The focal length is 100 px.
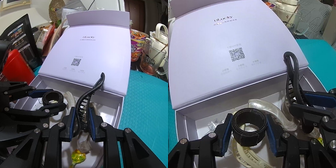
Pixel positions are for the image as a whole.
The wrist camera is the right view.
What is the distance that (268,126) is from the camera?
0.092 metres

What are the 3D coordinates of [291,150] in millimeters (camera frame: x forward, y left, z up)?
(55, -30, -48)

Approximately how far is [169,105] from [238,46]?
18.8 centimetres

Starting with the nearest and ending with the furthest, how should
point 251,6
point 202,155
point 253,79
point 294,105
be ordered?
point 202,155 → point 294,105 → point 253,79 → point 251,6

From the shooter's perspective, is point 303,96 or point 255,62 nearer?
point 303,96

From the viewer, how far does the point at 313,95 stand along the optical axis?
4.09 inches

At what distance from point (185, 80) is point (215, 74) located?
0.149 ft

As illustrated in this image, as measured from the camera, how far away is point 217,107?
136 millimetres

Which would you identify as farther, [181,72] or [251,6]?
[251,6]

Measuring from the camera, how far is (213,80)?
0.383ft

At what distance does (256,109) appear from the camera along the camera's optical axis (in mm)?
112

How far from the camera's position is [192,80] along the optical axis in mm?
113

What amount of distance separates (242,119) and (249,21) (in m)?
0.161

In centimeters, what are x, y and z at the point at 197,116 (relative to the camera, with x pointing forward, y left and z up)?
(13.4, 8.8, -5.2)

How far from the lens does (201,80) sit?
0.115 m

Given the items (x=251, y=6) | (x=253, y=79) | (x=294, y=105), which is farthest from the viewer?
(x=251, y=6)

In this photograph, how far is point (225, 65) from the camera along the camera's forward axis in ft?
0.407

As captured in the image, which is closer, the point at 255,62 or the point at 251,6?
the point at 255,62

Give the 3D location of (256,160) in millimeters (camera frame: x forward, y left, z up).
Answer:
(97, -7, -96)

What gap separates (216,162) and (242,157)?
0.197ft

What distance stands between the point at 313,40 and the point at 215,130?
388 millimetres

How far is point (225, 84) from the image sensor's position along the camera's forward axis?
11.8cm

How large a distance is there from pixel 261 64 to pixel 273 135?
0.089 m
